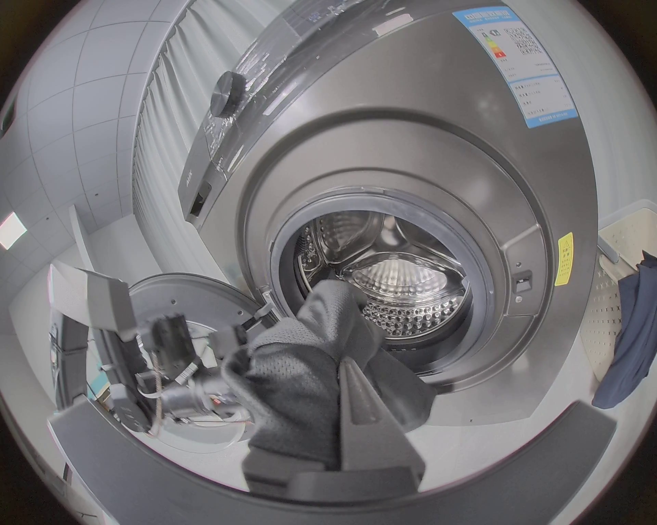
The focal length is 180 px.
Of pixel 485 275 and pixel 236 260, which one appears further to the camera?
pixel 236 260

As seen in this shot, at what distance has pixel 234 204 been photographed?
0.775ft

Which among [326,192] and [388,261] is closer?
[326,192]

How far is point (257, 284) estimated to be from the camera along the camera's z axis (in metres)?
0.339

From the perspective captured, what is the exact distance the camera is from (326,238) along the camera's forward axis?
0.577 meters

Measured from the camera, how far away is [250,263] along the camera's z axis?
12.25 inches

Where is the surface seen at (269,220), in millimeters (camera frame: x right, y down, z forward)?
(-81, -58, 236)

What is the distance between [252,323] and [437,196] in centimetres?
34.0

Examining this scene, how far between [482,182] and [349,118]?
0.398ft

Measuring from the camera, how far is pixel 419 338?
300mm

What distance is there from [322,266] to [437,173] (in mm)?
508

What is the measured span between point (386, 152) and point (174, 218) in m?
2.116

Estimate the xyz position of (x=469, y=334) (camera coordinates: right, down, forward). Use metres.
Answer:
(0.173, 0.089, 0.172)

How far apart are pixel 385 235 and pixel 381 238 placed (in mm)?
15

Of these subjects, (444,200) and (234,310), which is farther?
(234,310)

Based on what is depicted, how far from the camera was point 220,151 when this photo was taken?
189mm

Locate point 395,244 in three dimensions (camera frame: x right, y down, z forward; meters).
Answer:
(0.182, -0.048, 0.465)

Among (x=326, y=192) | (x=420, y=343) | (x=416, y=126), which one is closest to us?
(x=416, y=126)

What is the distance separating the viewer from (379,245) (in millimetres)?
489

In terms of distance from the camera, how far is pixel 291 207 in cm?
20.6

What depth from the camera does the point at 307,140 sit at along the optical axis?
153mm

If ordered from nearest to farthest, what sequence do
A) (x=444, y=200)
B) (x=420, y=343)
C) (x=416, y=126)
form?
1. (x=416, y=126)
2. (x=444, y=200)
3. (x=420, y=343)
